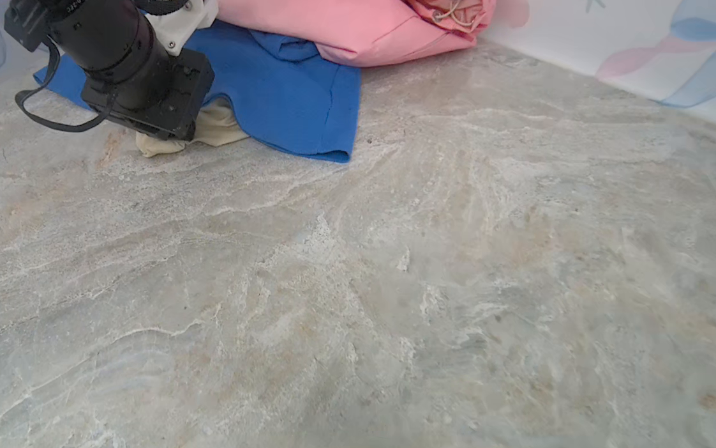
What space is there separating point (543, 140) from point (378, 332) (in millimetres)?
268

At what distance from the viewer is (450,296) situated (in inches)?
14.35

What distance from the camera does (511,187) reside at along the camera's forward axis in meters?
0.444

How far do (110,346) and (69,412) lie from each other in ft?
0.172

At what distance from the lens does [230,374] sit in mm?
298

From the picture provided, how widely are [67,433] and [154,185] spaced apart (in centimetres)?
22.4

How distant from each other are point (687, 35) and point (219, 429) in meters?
0.567

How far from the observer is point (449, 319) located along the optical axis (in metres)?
0.352

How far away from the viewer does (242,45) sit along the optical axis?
454 mm

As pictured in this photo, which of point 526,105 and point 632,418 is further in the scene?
point 526,105

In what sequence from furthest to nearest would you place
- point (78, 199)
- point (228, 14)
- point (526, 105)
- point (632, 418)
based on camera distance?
point (526, 105)
point (228, 14)
point (78, 199)
point (632, 418)

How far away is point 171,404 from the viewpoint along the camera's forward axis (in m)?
0.278

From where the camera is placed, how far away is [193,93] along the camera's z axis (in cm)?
33.4

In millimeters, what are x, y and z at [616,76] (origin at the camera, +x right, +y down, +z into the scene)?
(275, -149, 575)

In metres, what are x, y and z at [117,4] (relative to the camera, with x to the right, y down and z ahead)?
(-0.153, -0.131, 0.258)

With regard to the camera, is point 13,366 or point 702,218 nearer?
point 13,366

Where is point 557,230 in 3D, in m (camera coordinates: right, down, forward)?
(0.163, 0.008, 0.419)

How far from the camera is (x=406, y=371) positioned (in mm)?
321

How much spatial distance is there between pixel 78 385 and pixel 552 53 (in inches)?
23.89

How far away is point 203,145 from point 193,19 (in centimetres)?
12.0

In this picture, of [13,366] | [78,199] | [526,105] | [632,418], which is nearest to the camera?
[13,366]

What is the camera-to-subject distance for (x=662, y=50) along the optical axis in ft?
1.780
